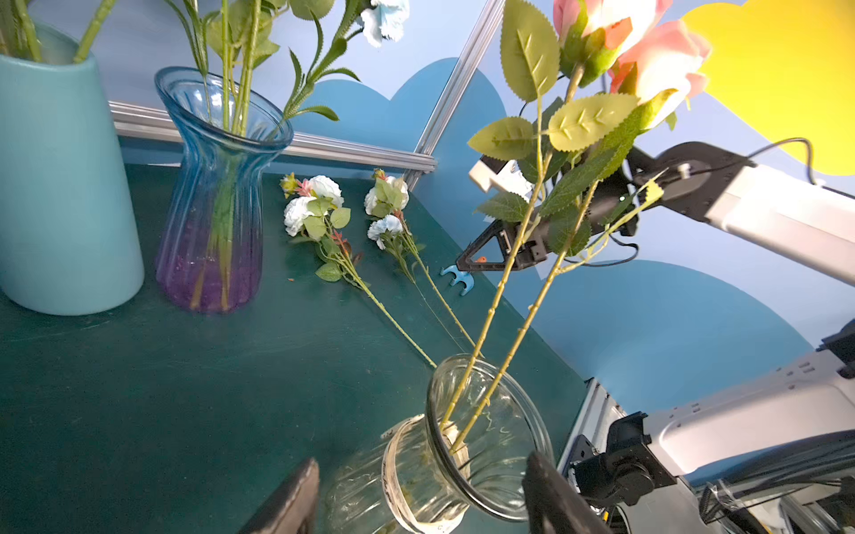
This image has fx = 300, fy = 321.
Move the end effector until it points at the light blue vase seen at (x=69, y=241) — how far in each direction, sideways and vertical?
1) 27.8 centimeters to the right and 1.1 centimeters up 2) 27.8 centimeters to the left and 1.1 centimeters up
2
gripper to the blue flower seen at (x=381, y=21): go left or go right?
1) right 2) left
2
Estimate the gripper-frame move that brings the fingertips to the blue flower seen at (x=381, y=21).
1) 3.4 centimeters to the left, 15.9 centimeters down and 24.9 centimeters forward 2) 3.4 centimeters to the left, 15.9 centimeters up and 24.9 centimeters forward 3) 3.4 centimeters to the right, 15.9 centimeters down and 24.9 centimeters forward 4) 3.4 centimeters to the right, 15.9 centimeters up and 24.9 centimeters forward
2
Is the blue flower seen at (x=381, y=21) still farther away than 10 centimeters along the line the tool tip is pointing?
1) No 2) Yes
2
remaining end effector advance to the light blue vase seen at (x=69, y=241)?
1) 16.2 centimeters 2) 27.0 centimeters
1
